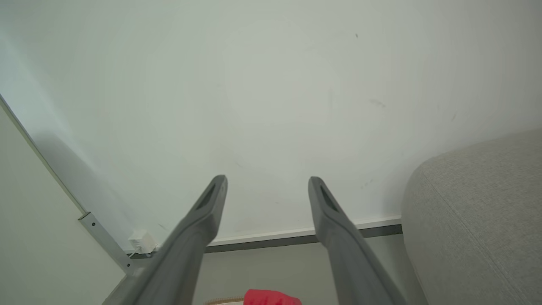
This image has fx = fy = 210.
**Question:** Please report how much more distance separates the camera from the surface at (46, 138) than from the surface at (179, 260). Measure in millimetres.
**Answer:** Approximately 739 millimeters

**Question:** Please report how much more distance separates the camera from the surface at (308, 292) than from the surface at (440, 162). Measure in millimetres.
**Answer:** Approximately 218 millimeters

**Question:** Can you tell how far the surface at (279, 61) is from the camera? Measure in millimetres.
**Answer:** Approximately 506 millimeters

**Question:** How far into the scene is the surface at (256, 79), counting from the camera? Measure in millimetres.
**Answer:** Approximately 538 millimeters

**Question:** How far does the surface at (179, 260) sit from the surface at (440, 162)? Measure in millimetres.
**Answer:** Approximately 483 millimeters

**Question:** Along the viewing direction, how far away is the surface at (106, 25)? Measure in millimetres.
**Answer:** Approximately 548 millimeters

